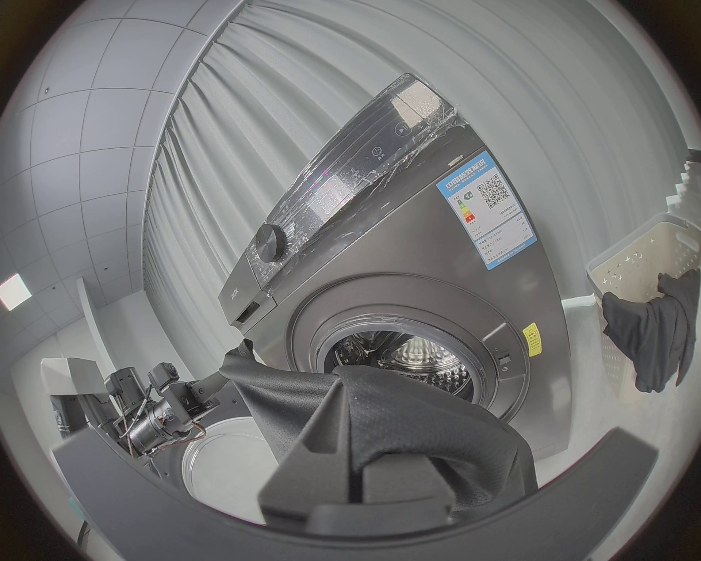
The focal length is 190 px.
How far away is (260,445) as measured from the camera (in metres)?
0.291

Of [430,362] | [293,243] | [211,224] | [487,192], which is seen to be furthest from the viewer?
[211,224]

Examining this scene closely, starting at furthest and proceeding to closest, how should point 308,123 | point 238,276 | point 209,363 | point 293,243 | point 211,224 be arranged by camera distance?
1. point 209,363
2. point 211,224
3. point 308,123
4. point 238,276
5. point 293,243

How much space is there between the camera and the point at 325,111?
65.7 cm

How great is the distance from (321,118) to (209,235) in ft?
3.452

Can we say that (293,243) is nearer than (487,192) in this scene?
No

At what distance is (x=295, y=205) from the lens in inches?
9.82

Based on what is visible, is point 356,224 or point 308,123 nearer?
point 356,224

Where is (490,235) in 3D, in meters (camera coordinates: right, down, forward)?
(0.148, -0.047, 0.171)

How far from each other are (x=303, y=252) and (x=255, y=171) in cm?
91.5

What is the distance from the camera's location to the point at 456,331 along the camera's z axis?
0.234m

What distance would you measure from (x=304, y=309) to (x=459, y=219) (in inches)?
10.57

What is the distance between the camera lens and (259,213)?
0.927 meters

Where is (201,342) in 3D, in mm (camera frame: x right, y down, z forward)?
(-1784, 750, 1841)

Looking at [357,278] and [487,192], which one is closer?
[487,192]

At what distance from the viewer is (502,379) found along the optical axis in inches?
8.70

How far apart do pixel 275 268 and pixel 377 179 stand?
8.00 inches

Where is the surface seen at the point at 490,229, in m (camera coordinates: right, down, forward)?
(0.147, -0.053, 0.169)

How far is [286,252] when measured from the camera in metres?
0.273

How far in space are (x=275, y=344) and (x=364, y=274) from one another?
0.281 meters

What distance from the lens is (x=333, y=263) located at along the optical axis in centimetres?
25.5

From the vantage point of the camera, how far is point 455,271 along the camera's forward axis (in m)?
0.200

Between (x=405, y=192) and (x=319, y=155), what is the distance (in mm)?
122
